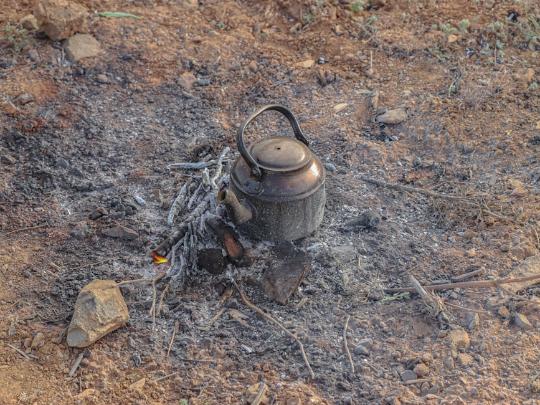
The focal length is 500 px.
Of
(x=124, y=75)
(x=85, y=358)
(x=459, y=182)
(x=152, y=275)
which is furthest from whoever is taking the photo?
(x=124, y=75)

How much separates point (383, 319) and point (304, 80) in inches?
110

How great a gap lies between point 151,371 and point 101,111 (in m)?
2.80

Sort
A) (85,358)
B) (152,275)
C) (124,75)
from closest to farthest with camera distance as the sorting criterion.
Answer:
1. (85,358)
2. (152,275)
3. (124,75)

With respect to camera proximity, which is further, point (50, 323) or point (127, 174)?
point (127, 174)

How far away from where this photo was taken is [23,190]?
13.2 ft

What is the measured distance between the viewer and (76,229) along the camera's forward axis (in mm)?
3702

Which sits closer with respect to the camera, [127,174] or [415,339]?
[415,339]

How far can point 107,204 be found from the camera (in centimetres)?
396

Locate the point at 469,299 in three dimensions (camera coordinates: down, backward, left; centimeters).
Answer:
(63, -330, -129)

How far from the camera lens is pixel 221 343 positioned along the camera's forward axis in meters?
3.09

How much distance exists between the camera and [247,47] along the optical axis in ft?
17.8

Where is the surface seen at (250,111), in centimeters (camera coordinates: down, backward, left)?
(-88, -486, 19)

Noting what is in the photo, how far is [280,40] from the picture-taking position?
5.53m

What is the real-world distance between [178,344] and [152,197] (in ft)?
4.53

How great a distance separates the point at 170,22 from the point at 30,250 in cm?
317

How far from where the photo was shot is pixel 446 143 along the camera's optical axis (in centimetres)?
449

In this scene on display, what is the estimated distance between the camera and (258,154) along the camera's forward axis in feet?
10.8

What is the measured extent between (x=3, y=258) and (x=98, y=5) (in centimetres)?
344

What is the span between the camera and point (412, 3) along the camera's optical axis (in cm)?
578

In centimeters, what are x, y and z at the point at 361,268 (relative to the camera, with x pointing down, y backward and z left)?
(46, -354, -64)

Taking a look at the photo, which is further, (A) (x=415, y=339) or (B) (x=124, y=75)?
(B) (x=124, y=75)

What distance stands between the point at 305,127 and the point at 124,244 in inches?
79.7
